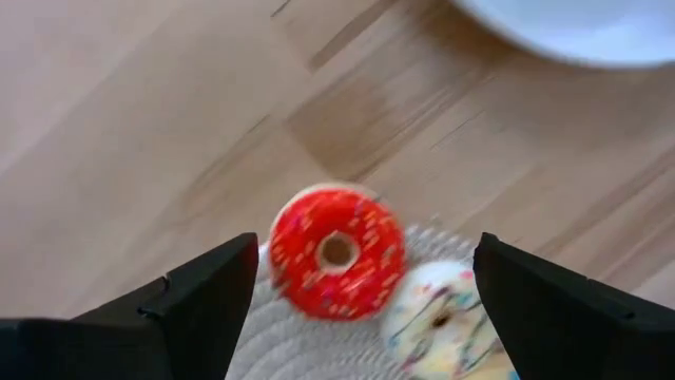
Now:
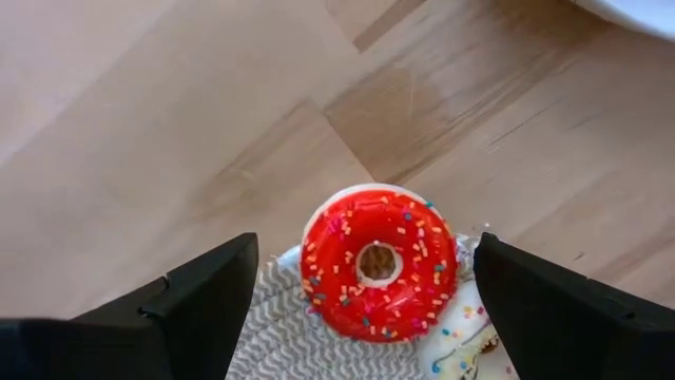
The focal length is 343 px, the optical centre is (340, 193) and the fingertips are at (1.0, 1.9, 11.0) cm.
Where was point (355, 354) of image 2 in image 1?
[325, 334]
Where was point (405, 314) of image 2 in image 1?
[361, 294]
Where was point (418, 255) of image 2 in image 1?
[370, 243]
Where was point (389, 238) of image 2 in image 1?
[345, 229]
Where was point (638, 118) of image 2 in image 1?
[551, 124]
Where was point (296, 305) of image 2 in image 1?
[269, 293]
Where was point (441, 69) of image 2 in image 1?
[385, 83]
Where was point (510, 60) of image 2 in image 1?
[443, 74]
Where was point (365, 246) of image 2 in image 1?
[324, 237]
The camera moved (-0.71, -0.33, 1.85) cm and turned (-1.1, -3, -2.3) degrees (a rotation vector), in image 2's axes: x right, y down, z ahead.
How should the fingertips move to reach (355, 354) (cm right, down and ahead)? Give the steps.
Same point in image 1: (325, 334)
Lens distortion: small
Without the rotation = (325, 334) rotated by (1.1, 3, 2.3) degrees = (338, 326)
Shift in y = 326 − 354 = -28 px
Pixels from centre = 326 − 193 = 133 px
Depth = (focal length × move down − pixels from centre × move ahead) ÷ shift = (343 × (-0.33) − 133 × 1.85) ÷ (-28) = (-113.19 − 246.05) ÷ (-28) = -359.24 ÷ (-28) = 12.8 cm
Right of the camera = (x − centre x) × depth ÷ focal length = (355 − 340) × 12.8 ÷ 343 = 0.6 cm
Down from the camera = (y − centre y) × depth ÷ focal length = (354 − 193) × 12.8 ÷ 343 = 6.0 cm
Offset = (right, down, depth) − fingertips = (0.6, 6.0, 12.8) − (1.0, 1.9, 11.0) = (-0.4, 4.1, 1.8) cm
Is that point where the fingertips would close? no
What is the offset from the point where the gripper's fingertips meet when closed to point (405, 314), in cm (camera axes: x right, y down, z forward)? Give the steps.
Same point in image 1: (361, 294)
Lens distortion: small
Without the rotation = (361, 294) rotated by (1.1, 3, 2.3) degrees = (375, 288)
Shift in x = 375 − 405 = -30 px
Pixels from centre = 375 − 340 = 35 px
Depth = (focal length × move right − pixels from centre × move ahead) ÷ shift = (343 × (-0.71) − 35 × 1.85) ÷ (-30) = (-243.53 − 64.75) ÷ (-30) = -308.28 ÷ (-30) = 10.3 cm
Right of the camera = (x − centre x) × depth ÷ focal length = (405 − 340) × 10.3 ÷ 343 = 2.0 cm
Down from the camera = (y − centre y) × depth ÷ focal length = (314 − 193) × 10.3 ÷ 343 = 3.6 cm
Offset = (right, down, depth) − fingertips = (2.0, 3.6, 10.3) − (1.0, 1.9, 11.0) = (1.0, 1.7, -0.7) cm
Is that point where the fingertips would close? maybe
